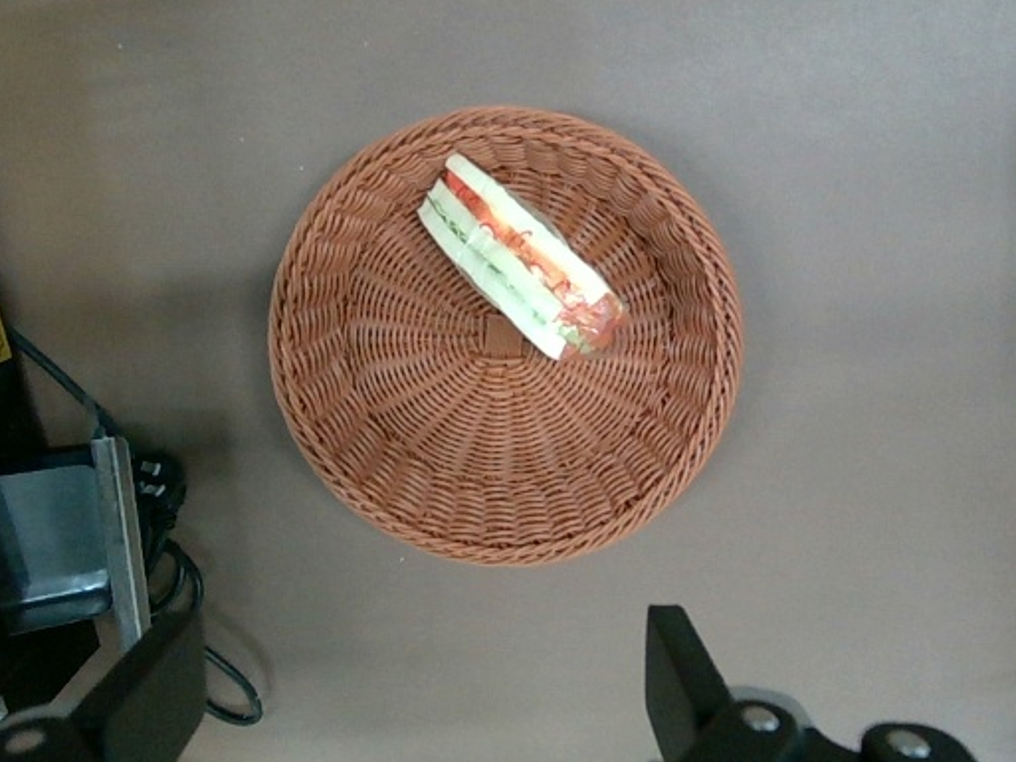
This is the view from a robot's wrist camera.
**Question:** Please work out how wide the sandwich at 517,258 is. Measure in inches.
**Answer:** 2.1

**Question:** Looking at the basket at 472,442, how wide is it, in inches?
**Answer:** 11.4

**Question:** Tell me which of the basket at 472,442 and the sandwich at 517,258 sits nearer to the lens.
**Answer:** sandwich

